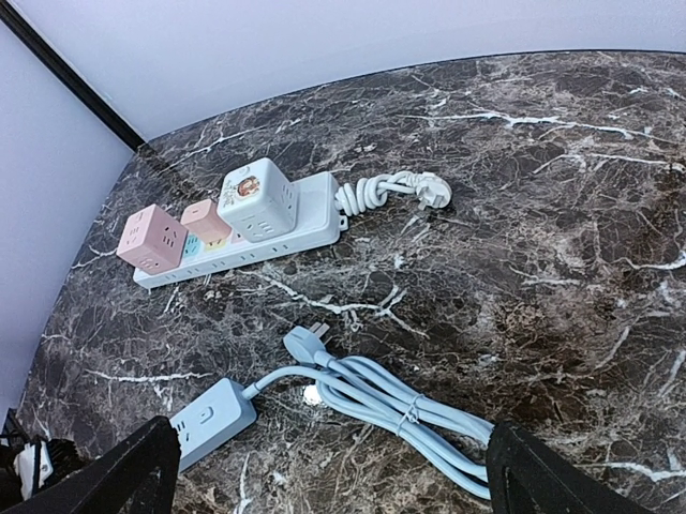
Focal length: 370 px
Query: is the point at [40, 321] nearer to camera compared to the point at [461, 442]
Reply YES or NO.
Result: NO
Query: Looking at this photo, what's the depth of the point at [611, 338]? (in m) Reply in plain English.
Result: From where the picture was taken, the point at [611, 338] is about 0.214 m away.
Query: Along the viewing direction, how far away is the point at [295, 16]? (in m) Reply in plain English.
Result: Relative to the camera, the point at [295, 16] sits at a depth of 0.476 m.
Query: Checking: how far is the point at [131, 448] from my camera right now? (in m) Reply in plain English.
Result: As far as I can tell, the point at [131, 448] is 0.071 m from the camera.
Query: From the point at [40, 321], how far is the point at [461, 442]? (in m) Reply in plain English.
Result: distance from the point at [40, 321] to the point at [461, 442] is roughly 0.832 m
Query: How far is the point at [180, 478] from where the picture was taken? (in m) Reply in plain English.
Result: Relative to the camera, the point at [180, 478] sits at a depth of 0.304 m.
Query: Camera distance of the point at [167, 99]? (in m) Reply in plain English.
Result: The z-distance from the camera to the point at [167, 99] is 0.695 m.
Query: Straight-line distance, the point at [167, 99] to the point at [131, 448]? (in m) Reply in plain English.
Result: The straight-line distance between the point at [167, 99] and the point at [131, 448] is 0.800 m.
